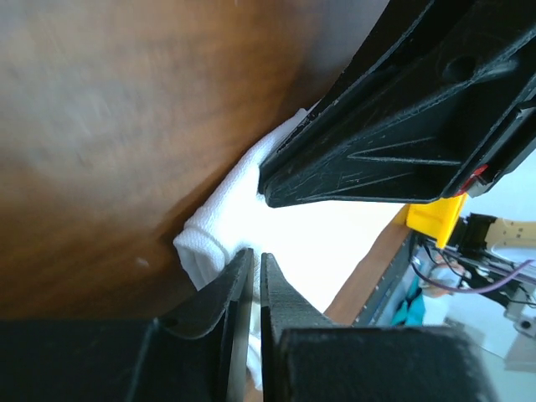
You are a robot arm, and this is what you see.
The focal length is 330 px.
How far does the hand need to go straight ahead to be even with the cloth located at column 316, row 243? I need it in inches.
1.7

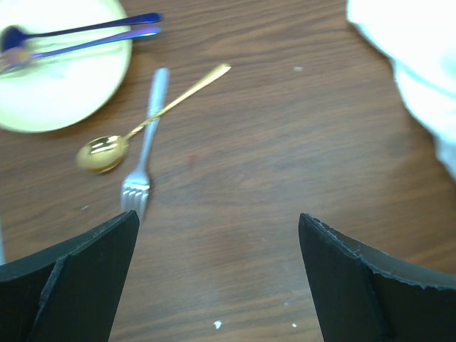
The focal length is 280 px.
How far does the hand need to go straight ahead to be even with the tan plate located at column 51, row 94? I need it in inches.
8.3

